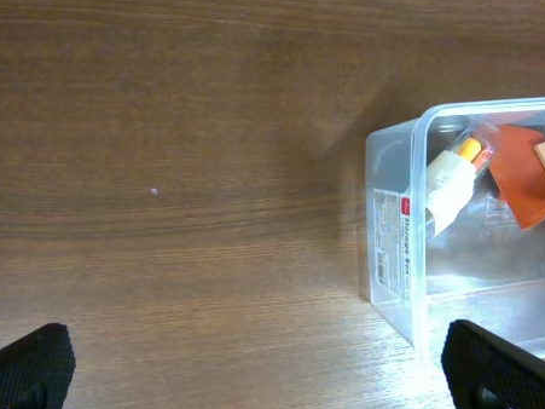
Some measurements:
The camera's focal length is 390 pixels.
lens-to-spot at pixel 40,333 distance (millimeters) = 83
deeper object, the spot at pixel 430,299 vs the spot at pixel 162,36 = spot at pixel 430,299
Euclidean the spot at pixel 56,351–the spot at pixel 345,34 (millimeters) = 324
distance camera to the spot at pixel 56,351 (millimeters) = 87
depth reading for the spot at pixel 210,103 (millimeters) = 315
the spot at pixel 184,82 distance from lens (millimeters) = 309
